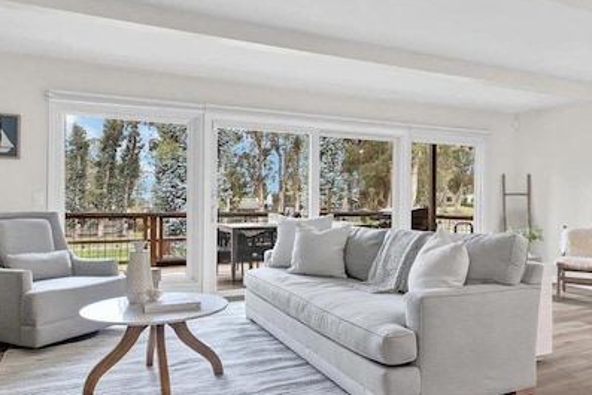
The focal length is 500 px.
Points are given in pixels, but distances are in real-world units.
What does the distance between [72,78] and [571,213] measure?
5782 millimetres

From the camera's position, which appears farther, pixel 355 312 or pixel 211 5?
pixel 211 5

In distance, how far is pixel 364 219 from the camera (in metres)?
6.23

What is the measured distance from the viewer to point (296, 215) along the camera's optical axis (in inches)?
228

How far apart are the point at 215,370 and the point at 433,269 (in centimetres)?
140

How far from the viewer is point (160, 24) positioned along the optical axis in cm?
347

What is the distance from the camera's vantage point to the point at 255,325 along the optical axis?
413cm

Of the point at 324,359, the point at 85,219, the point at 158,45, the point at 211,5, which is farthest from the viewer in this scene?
the point at 85,219

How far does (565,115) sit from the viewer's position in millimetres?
6185

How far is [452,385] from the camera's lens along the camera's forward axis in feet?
7.88

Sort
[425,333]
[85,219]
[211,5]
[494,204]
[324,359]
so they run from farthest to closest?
[494,204], [85,219], [211,5], [324,359], [425,333]

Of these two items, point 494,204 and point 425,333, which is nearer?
point 425,333

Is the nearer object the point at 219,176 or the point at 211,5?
the point at 211,5

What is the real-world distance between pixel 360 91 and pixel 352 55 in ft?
5.53

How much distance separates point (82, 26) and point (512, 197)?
5663 mm

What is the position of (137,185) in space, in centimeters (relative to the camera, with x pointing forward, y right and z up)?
(519, -155, 11)

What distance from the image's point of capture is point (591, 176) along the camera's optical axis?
5.85 meters

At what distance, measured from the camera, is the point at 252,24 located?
3.70m

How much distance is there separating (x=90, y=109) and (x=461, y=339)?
155 inches

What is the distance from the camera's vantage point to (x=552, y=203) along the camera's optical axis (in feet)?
20.9

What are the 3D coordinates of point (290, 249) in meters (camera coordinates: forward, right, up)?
(4.31, -0.04, -0.45)

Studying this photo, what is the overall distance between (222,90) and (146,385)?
3.29 meters

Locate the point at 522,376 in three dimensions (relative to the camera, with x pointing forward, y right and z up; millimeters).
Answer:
(2587, 1223, -965)
